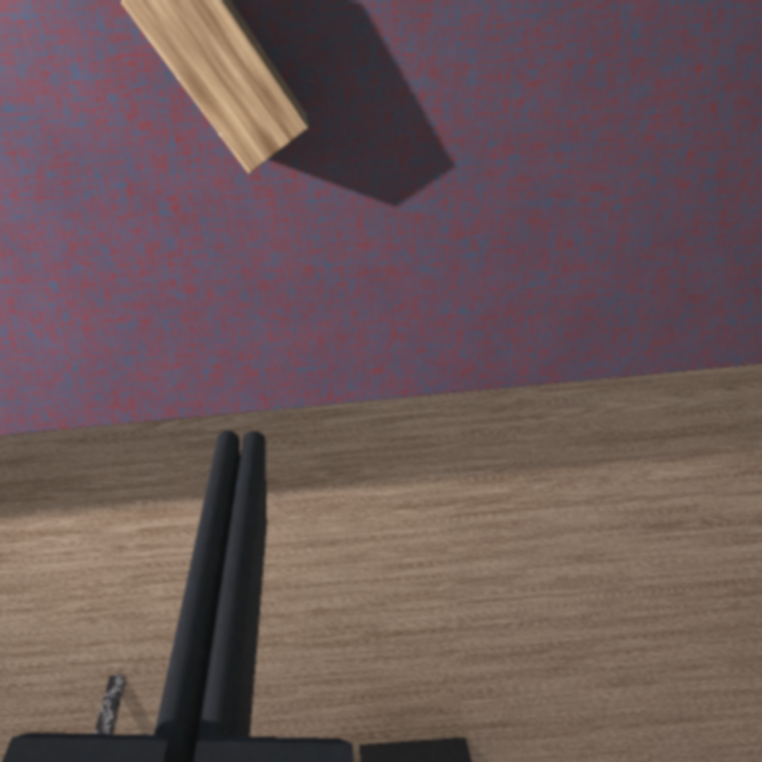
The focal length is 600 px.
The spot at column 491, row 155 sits 369 mm from the gripper's fingertips.
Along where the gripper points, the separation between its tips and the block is 279 mm.
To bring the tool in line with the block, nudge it left.
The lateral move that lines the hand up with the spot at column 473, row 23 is 110 mm to the right.
